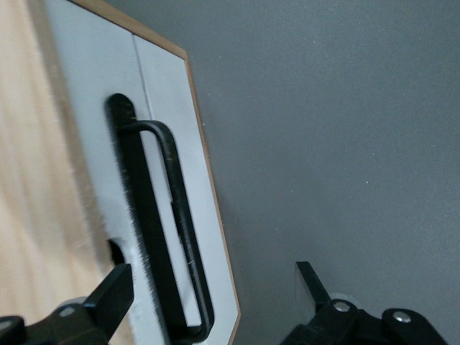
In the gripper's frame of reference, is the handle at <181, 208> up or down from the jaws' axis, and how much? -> Shift 3.8 centimeters up.
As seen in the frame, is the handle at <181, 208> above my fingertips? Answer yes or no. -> Yes.
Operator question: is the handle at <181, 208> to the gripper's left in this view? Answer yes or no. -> yes
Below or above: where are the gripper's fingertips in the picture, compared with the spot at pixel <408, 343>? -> The gripper's fingertips appear above the spot at pixel <408, 343> in the picture.
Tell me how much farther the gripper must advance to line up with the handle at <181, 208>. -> Close to 2.6 centimeters.
